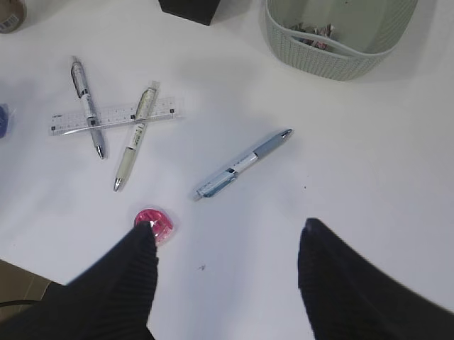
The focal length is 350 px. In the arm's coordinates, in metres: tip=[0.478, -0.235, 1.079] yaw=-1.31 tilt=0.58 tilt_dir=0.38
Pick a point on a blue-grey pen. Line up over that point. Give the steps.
Blue-grey pen: at (229, 175)
Going straight down, the gripper lands at: (238, 215)
Offset right in the image ≈ -0.010 m
Offset up in the image ≈ 0.047 m
Image right, in the arm's axes = (cos(yaw), sin(yaw)) = (cos(-1.31), sin(-1.31)) = (0.258, -0.966)
Image up, in the arm's axes = (-sin(yaw), cos(yaw)) = (0.966, 0.258)
Move = offset right × image right + offset up × image up = -0.010 × (0.258, -0.966) + 0.047 × (0.966, 0.258) = (0.043, 0.022) m
Goal = tip + move = (0.478, -0.235) + (0.043, 0.022) = (0.521, -0.213) m
Length of the move = √(0.043² + 0.022²) = 0.048 m
Lined up to begin with (within 0.02 m)? 0.048 ≥ 0.02, so no
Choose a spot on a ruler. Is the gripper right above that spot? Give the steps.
Ruler: at (117, 116)
Going straight down, the gripper lands at: (238, 215)
Offset right in the image ≈ -0.153 m
Offset up in the image ≈ 0.125 m
Image right, in the arm's axes = (cos(yaw), sin(yaw)) = (cos(-1.31), sin(-1.31)) = (0.258, -0.966)
Image up, in the arm's axes = (-sin(yaw), cos(yaw)) = (0.966, 0.258)
Move = offset right × image right + offset up × image up = -0.153 × (0.258, -0.966) + 0.125 × (0.966, 0.258) = (0.081, 0.180) m
Goal = tip + move = (0.478, -0.235) + (0.081, 0.180) = (0.559, -0.055) m
Length of the move = √(0.081² + 0.180²) = 0.197 m
Lined up (within 0.02 m)? 0.197 ≥ 0.02, so no
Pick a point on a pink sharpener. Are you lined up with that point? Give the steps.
Pink sharpener: at (161, 224)
Going straight down, the gripper lands at: (238, 215)
Offset right in the image ≈ -0.087 m
Offset up in the image ≈ -0.010 m
Image right, in the arm's axes = (cos(yaw), sin(yaw)) = (cos(-1.31), sin(-1.31)) = (0.258, -0.966)
Image up, in the arm's axes = (-sin(yaw), cos(yaw)) = (0.966, 0.258)
Move = offset right × image right + offset up × image up = -0.087 × (0.258, -0.966) + (-0.010) × (0.966, 0.258) = (-0.032, 0.081) m
Goal = tip + move = (0.478, -0.235) + (-0.032, 0.081) = (0.446, -0.154) m
Length of the move = √((-0.032)² + 0.081²) = 0.087 m
Lined up (within 0.02 m)? 0.087 ≥ 0.02, so no
